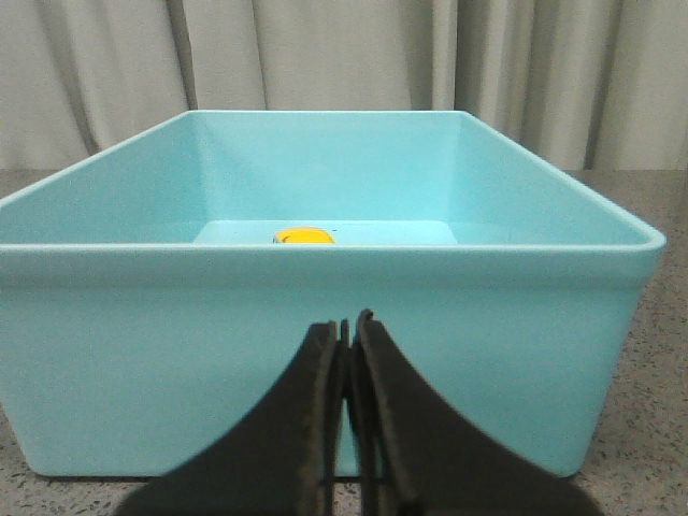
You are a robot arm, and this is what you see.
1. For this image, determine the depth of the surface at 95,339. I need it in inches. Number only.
6.9
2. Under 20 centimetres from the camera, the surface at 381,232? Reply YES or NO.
NO
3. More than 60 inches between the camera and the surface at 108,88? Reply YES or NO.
NO
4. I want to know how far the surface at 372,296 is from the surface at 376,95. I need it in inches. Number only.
20.6
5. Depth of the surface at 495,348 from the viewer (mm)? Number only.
179
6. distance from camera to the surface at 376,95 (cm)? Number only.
65.4
